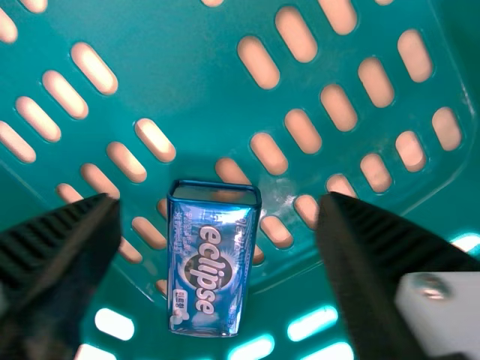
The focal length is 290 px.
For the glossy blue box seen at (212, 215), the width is 3.9cm.
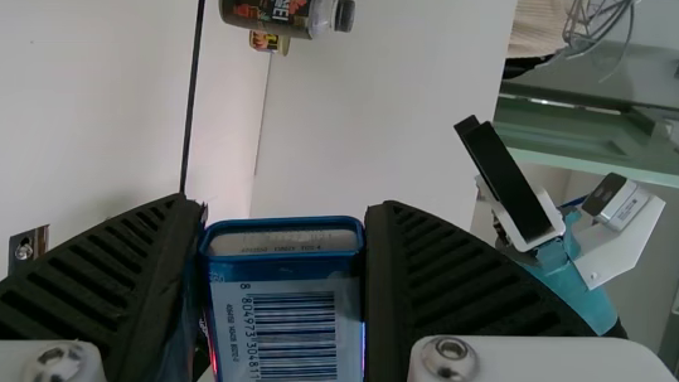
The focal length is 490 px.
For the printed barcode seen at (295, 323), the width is 1.8cm.
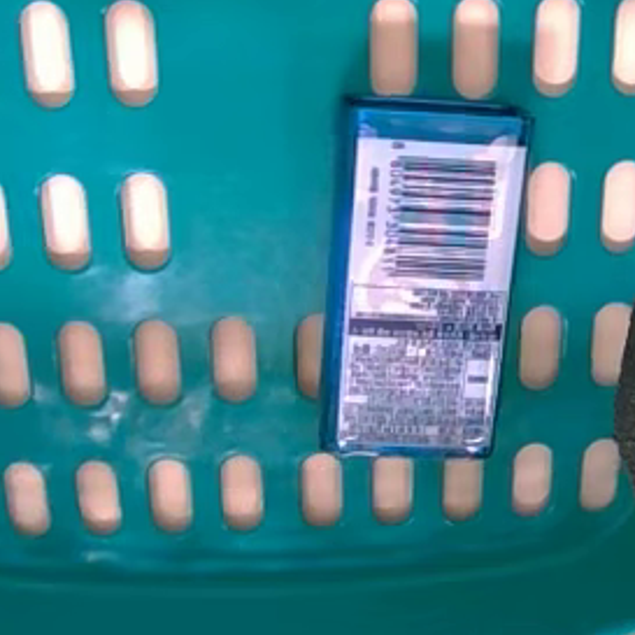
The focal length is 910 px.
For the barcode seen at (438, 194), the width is 2.2cm.
